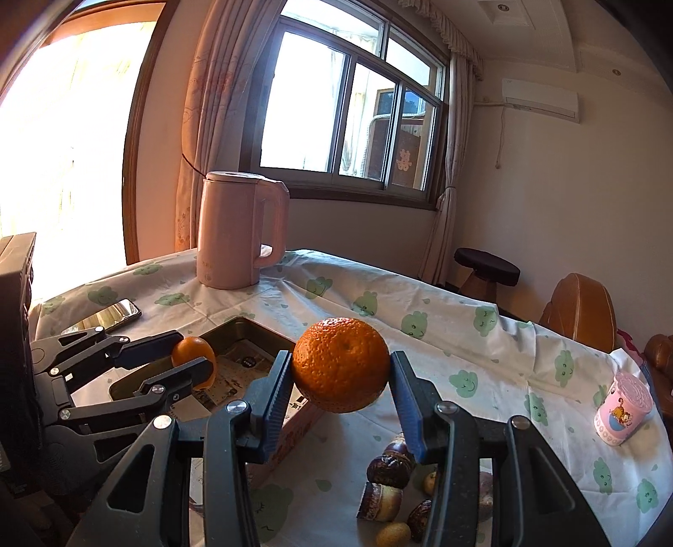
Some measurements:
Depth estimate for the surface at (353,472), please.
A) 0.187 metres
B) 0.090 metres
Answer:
A
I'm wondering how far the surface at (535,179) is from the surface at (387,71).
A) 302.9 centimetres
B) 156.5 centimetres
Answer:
B
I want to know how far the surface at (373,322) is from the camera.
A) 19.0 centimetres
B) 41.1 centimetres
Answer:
B
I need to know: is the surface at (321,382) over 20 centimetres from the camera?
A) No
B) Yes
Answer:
A
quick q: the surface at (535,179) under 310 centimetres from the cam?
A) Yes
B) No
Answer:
A
